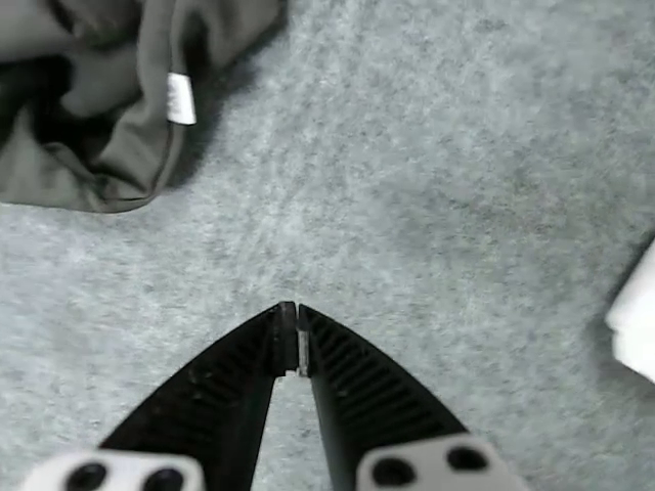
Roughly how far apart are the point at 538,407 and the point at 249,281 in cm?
13.9

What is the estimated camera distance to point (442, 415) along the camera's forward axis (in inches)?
3.42

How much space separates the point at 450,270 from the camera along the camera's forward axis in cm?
19.4

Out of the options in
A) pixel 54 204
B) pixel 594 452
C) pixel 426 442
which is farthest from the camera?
pixel 594 452

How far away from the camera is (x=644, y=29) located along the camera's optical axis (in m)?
0.170

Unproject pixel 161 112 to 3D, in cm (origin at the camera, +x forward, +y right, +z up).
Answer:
(15.5, -5.1, 4.2)

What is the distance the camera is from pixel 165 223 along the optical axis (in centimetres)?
19.3

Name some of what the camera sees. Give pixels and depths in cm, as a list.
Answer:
- crumpled garment (91, 91): 16.6 cm
- white label (182, 100): 14.7 cm

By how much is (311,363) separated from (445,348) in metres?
0.105

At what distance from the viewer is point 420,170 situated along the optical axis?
0.184m

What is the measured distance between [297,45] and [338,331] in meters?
0.109

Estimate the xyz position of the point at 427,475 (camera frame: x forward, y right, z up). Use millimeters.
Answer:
(72, 17, -36)

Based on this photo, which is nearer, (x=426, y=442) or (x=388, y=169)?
(x=426, y=442)

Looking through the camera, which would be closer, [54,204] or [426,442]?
[426,442]

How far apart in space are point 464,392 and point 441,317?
0.037 m

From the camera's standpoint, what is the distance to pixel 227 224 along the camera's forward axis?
19.1 centimetres

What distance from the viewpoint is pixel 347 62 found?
17.4 cm

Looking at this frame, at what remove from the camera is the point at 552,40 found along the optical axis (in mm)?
171
